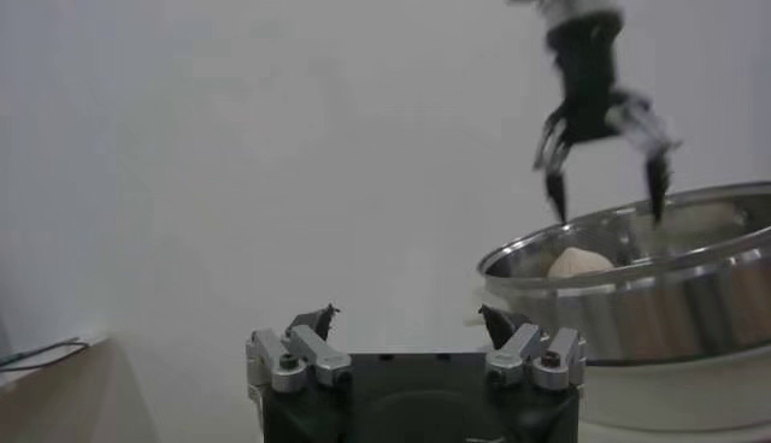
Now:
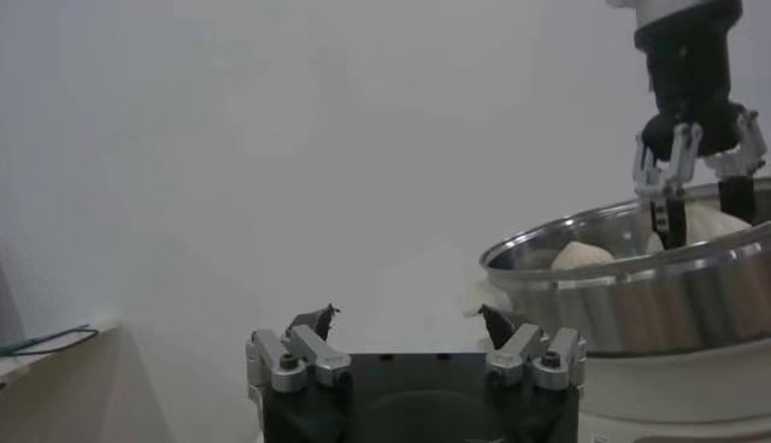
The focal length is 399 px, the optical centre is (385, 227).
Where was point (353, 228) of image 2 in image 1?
[348, 235]
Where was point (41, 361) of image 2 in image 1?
[28, 377]
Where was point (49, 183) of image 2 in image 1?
[38, 193]
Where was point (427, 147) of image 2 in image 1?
[421, 153]
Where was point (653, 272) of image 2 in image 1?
[653, 280]
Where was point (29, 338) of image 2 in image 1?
[16, 353]
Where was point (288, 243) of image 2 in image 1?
[283, 251]
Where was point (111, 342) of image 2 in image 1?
[102, 354]
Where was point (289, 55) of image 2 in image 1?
[282, 63]
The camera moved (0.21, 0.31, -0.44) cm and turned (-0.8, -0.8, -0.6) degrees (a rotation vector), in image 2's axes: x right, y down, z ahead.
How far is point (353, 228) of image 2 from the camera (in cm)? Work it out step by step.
Match in image 1: (348, 235)
Lens distortion: small
Corrected for the turn = (348, 235) rotated by (0.8, 0.8, 0.6) degrees = (354, 229)
Shift in x = 354 - 353 = 1 px, too small to triangulate
Estimated depth ≈ 70.8 cm
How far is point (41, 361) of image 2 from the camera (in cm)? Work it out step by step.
Match in image 1: (28, 377)
Lens distortion: small
Corrected for the turn = (28, 377) rotated by (0.8, 0.8, 0.6) degrees = (38, 365)
Shift in y = 365 - 361 = 4 px, too small to triangulate
Estimated depth ≈ 59.8 cm
